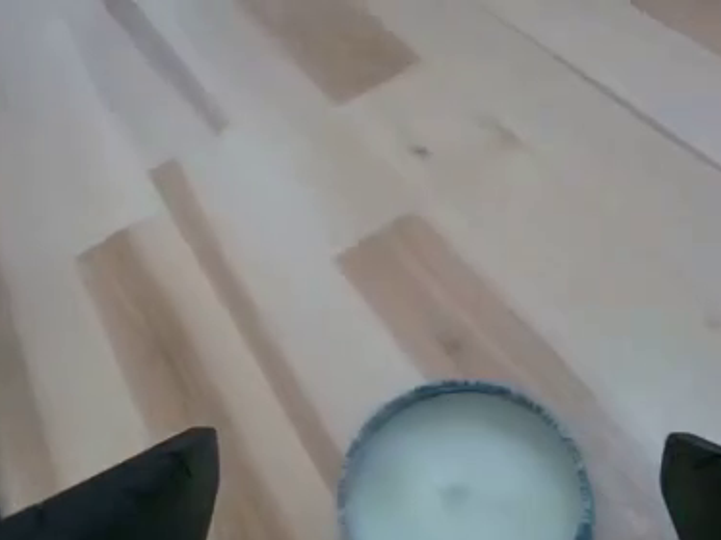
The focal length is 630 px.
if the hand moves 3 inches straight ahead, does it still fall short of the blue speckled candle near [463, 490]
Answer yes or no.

no

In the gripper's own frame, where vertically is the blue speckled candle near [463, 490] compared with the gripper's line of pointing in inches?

down by 1.3 inches

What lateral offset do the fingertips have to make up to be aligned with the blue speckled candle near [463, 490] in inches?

right by 0.4 inches

